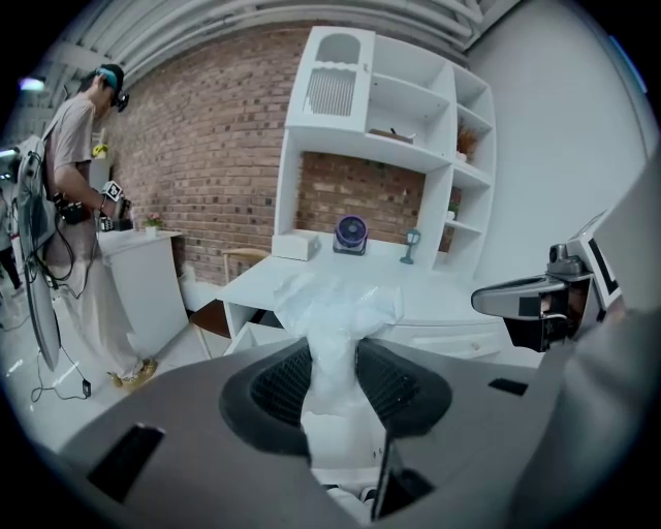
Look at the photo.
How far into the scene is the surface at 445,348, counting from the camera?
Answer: The surface at 445,348 sits about 34.2 centimetres away.
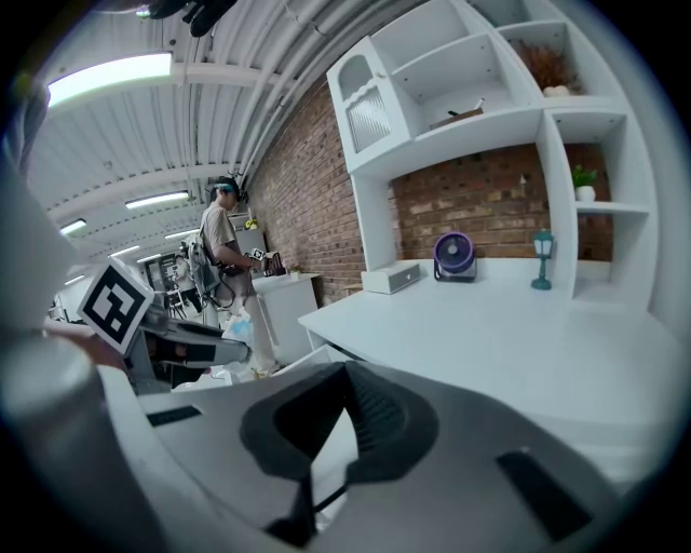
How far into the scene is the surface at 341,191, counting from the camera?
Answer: The surface at 341,191 sits about 109.4 centimetres away.
